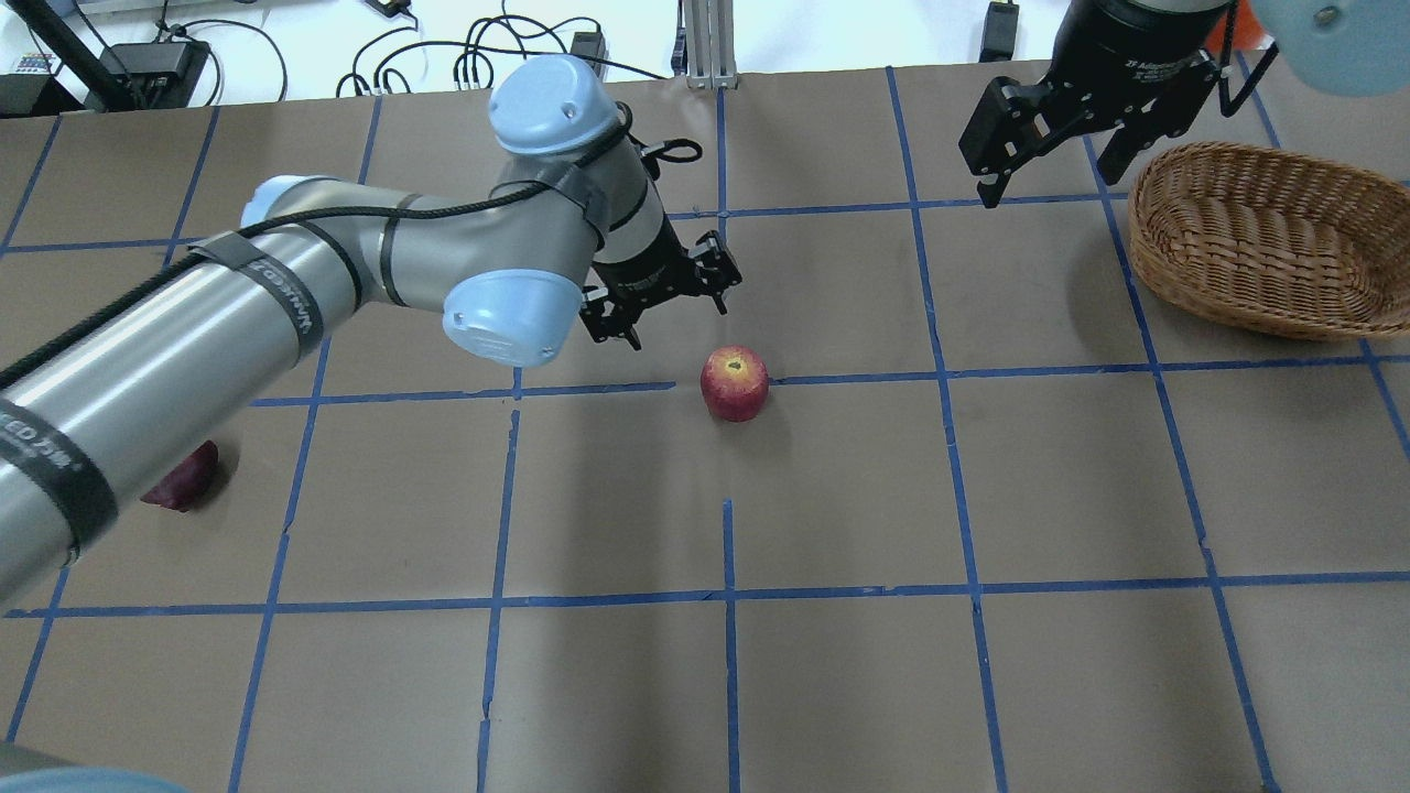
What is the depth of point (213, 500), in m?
0.86
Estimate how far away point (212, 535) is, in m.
0.84
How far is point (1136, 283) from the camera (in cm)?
90.7
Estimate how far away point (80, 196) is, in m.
1.06
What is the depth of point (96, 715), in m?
0.77
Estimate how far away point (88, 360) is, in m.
0.34
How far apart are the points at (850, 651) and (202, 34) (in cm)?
141.8
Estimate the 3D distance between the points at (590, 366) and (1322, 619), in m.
0.79
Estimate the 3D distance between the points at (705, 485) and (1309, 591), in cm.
60.8
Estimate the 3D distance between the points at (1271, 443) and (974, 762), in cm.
47.1
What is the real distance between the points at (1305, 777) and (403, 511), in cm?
90.9
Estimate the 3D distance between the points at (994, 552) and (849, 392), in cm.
22.6
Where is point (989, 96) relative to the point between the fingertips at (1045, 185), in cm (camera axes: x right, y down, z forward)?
-7.2, -3.2, -8.5
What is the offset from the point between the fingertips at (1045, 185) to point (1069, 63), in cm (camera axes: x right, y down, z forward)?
-3.9, -3.8, -11.9
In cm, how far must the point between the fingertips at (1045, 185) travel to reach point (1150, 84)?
13.4
